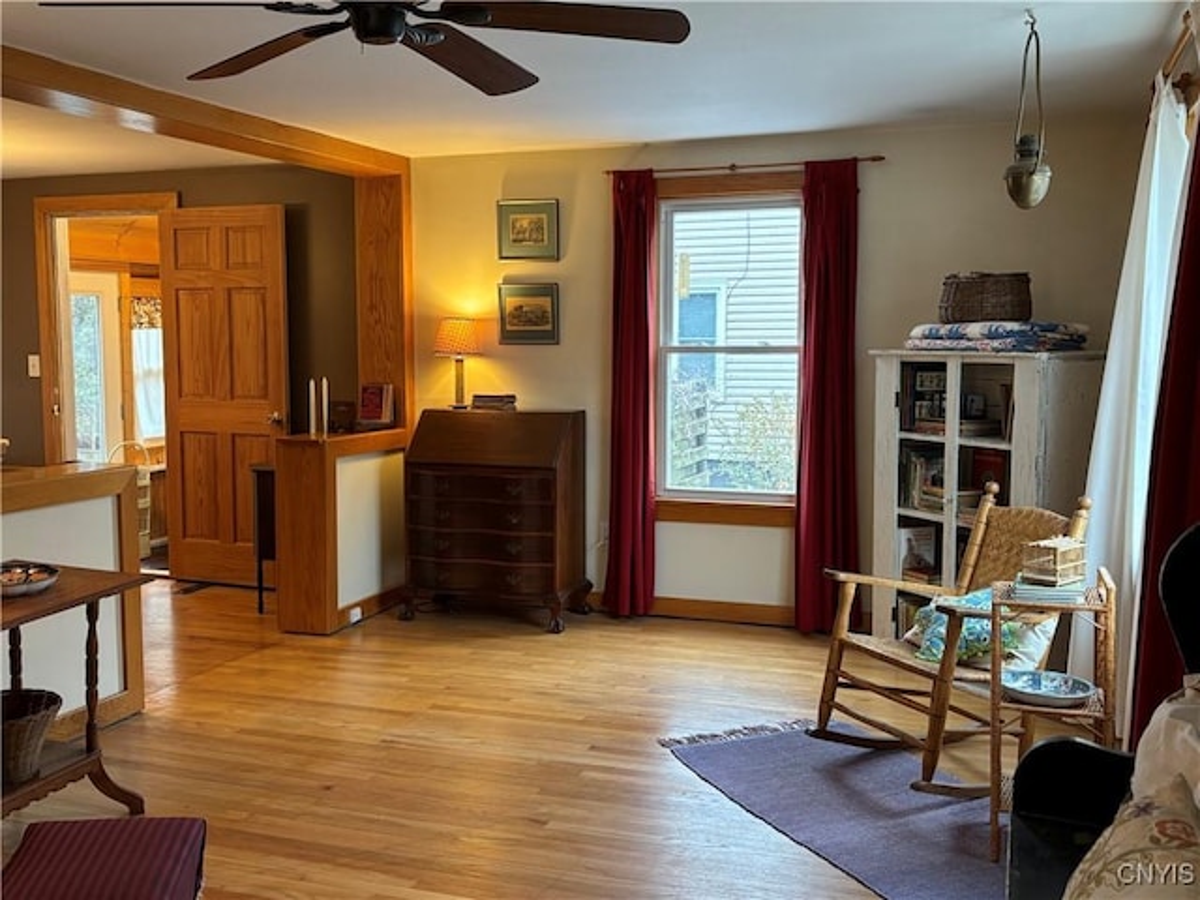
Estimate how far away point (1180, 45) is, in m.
3.288
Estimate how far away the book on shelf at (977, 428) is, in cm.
430.9
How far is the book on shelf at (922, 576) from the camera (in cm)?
455.5
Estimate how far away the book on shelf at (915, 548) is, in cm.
458.2
